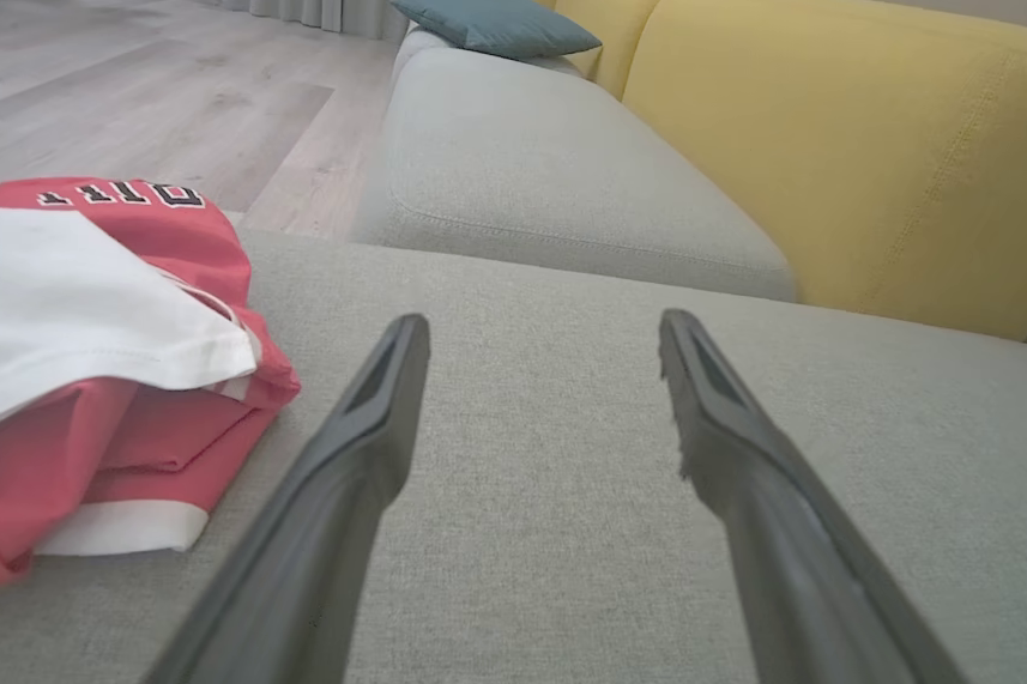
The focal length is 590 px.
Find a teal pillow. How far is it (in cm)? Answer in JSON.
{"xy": [494, 22], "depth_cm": 163.8}
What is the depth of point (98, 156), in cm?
131.0
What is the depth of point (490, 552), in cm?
24.0
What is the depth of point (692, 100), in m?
1.232
